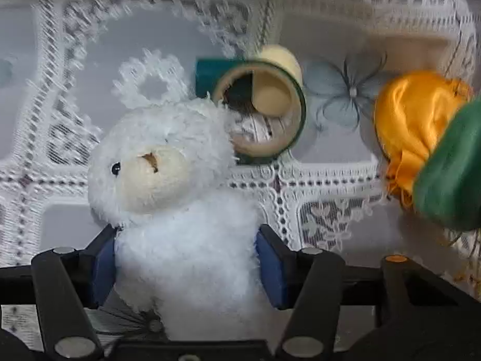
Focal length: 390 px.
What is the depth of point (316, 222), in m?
0.185
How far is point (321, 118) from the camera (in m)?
0.219
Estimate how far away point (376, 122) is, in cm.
20.0
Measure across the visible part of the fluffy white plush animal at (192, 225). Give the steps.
Physical span ≈ 5.1 cm
Endpoints: (116, 237), (259, 215)
Span in the image = √((259 − 116)² + (237 − 215)²) = 145 px
